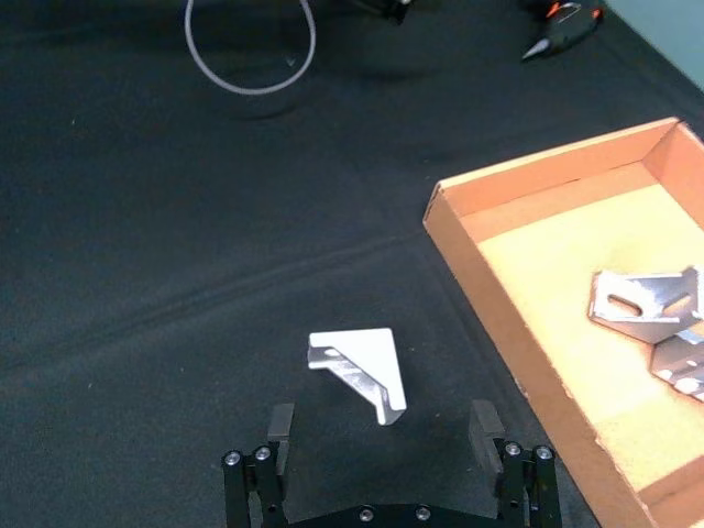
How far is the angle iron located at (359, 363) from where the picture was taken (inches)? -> 7.8
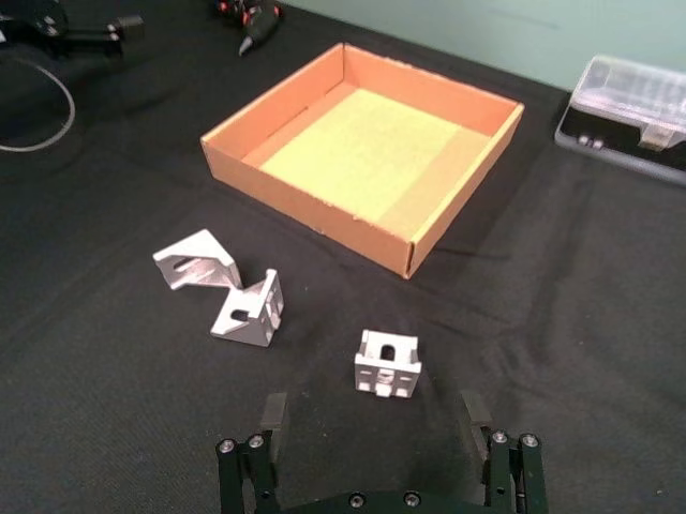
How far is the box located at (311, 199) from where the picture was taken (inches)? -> 12.1
